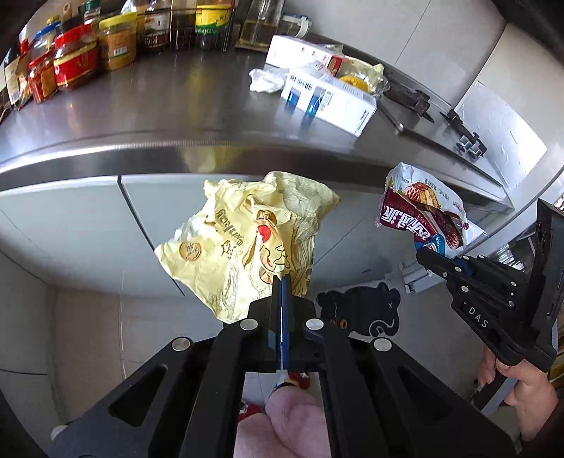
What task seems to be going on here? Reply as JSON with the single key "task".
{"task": "picking up crumpled packaging with hand-held grippers, perhaps to tidy up"}
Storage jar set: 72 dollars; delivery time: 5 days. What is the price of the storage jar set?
The storage jar set costs 72 dollars.
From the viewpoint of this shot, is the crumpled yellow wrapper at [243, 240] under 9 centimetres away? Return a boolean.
False
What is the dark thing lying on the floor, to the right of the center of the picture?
It is a black mat with a cat-like shape.
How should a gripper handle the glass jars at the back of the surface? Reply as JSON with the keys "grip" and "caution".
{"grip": "hold firmly but gently around the body", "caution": "keep upright and avoid knocking against other jars"}
